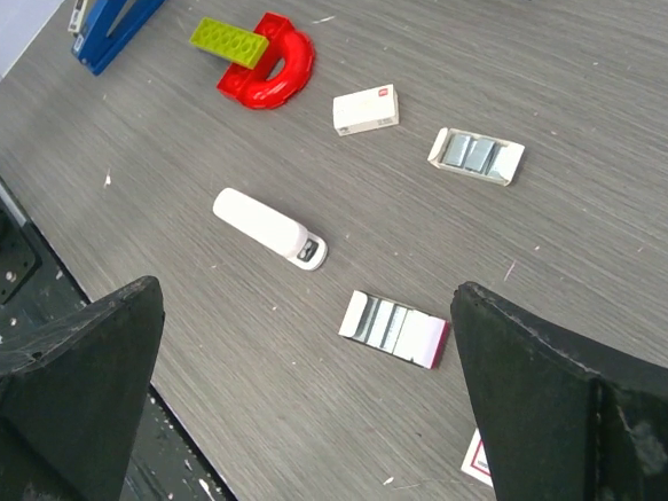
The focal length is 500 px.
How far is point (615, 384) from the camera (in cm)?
7.2
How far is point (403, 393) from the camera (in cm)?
35.6
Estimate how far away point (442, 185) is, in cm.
39.4
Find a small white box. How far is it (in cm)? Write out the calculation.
Location: (363, 110)
Edge pixels: (334, 116), (397, 103)
Size in pixels = √((397 − 334)² + (116 − 103)²) = 64 px
Physical size ≈ 5.6 cm
Depth = focal length × physical size / size in pixels = 500 × 5.6 / 64 = 43.8 cm
